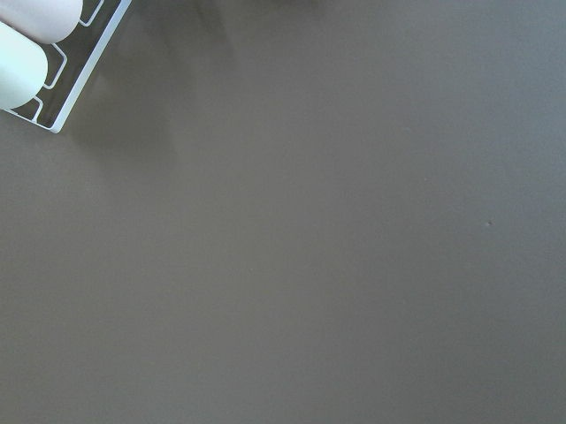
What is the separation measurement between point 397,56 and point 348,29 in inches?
2.53

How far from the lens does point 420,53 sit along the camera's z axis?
1.544 ft

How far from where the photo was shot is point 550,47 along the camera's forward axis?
0.465m

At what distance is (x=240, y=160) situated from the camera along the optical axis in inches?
18.22

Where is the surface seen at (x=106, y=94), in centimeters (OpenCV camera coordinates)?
(-20.6, -14.1, 47.9)

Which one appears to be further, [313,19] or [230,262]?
[313,19]

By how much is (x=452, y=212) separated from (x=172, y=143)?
32.0 centimetres

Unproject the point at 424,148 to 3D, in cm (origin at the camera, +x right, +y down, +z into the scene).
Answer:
(15.7, -7.3, 45.6)

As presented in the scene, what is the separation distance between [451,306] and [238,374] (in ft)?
0.773

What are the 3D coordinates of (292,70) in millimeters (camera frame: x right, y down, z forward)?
(10, -166, 474)

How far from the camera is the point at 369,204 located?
0.451 m

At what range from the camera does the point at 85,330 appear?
17.53 inches

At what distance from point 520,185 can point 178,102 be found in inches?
15.44

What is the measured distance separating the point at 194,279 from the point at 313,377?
6.44 inches

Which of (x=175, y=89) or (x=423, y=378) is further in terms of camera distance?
(x=175, y=89)

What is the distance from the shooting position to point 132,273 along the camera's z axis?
45.1 centimetres

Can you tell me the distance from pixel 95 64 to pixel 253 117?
0.655ft

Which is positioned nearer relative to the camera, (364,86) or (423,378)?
(423,378)

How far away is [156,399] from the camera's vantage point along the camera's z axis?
43.3 centimetres

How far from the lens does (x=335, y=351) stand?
17.01 inches

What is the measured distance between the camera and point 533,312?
1.408 feet
